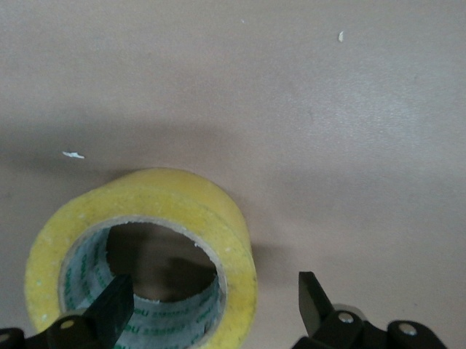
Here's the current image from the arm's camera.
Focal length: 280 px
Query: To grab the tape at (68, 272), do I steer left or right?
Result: left
